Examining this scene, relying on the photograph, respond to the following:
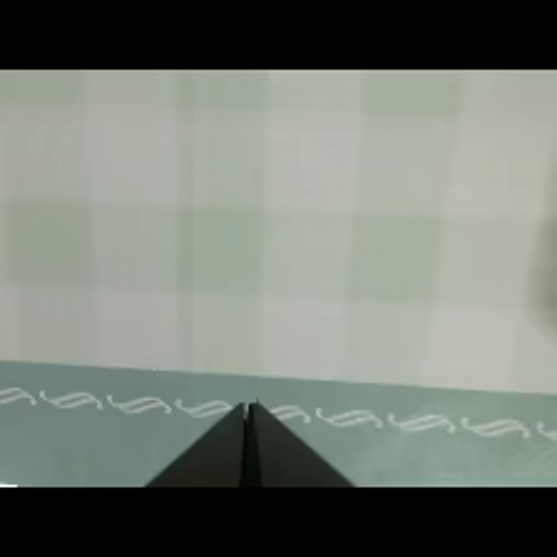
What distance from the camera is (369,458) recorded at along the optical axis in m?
0.293

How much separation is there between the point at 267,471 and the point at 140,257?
0.489ft

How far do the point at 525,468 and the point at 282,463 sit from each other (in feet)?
0.652

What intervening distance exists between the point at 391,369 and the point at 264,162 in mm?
116

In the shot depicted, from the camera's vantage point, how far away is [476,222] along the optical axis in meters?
0.253

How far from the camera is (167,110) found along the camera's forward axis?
24.9 cm

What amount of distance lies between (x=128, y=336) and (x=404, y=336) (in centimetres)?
13.5

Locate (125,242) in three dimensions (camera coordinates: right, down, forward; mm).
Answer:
(-55, -32, 270)

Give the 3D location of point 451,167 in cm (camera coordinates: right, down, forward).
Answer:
(9.1, -6.1, 24.7)

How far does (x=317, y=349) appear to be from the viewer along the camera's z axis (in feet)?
0.910

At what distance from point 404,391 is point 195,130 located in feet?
0.519

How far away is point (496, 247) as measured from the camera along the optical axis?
0.839ft

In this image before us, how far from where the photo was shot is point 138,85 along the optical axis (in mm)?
247

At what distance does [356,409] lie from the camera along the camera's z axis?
0.285m

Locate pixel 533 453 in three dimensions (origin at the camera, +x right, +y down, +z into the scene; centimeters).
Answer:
(14.4, 7.1, 28.3)

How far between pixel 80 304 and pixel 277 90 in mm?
137

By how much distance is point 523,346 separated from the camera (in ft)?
0.882

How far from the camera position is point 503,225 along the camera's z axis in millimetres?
252
